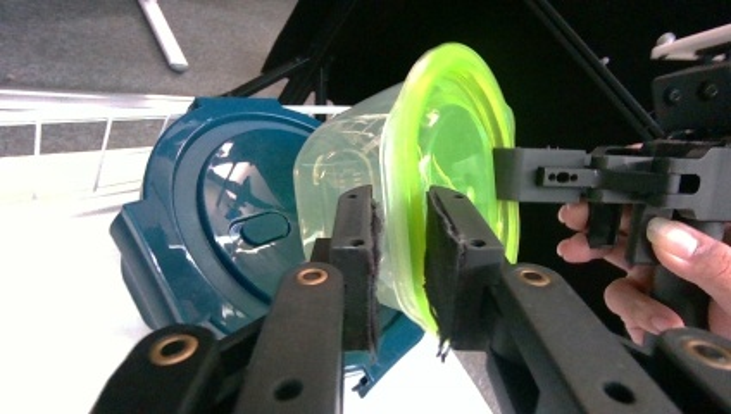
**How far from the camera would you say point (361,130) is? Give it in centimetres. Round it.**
It's roughly 14 centimetres from the lens.

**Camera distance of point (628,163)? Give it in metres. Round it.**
Somewhere near 0.16 metres.

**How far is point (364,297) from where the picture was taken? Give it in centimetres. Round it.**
Looks like 8 centimetres.

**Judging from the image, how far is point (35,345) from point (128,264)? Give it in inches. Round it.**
Close to 9 inches.

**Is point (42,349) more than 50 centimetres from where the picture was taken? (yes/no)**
no

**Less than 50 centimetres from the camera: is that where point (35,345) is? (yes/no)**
yes

